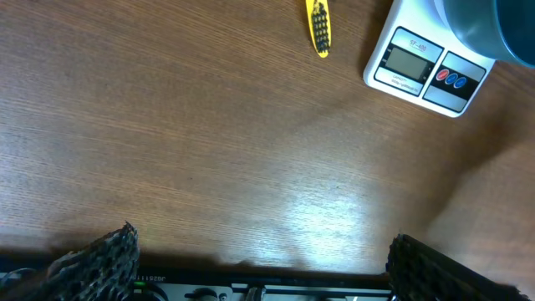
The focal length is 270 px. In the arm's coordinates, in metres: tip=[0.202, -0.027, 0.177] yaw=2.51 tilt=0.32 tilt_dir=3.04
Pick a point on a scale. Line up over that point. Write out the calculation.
Scale: at (424, 68)
Going straight down, the gripper lands at: (214, 130)
Error right in the picture ≈ 0.226 m
Error up in the picture ≈ 0.062 m
Picture right, in the arm's axes = (cos(yaw), sin(yaw)) = (cos(2.51), sin(2.51)) = (-0.807, 0.590)
Picture up, in the arm's axes = (-sin(yaw), cos(yaw)) = (-0.590, -0.807)
Move = error right * picture right + error up * picture up = 0.226 * (-0.807, 0.590) + 0.062 * (-0.590, -0.807) = (-0.219, 0.083) m
New position = tip + move = (0.202, -0.027) + (-0.219, 0.083) = (-0.017, 0.056) m
Length of the move = sqrt((-0.219)^2 + 0.083^2) = 0.234 m
Lined up to begin with (within 0.02 m)? 0.234 >= 0.02, so no
